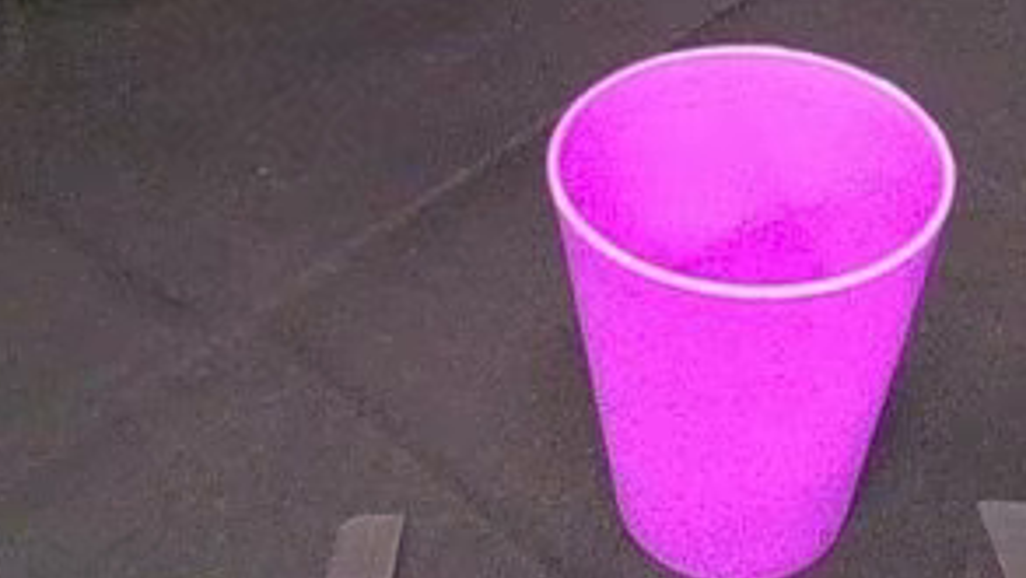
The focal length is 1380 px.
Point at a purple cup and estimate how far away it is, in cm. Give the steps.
Pixel: (754, 194)
Edges: (631, 531), (793, 49)
Size in the image = √((793 − 631)² + (531 − 49)²) = 508 px
Actual size ≈ 9.2 cm
Depth = focal length × actual size / size in the image = 1380 × 9.2 / 508 = 25.0 cm
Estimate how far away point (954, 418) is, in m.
0.281
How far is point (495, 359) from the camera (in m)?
0.297
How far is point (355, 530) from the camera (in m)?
0.168
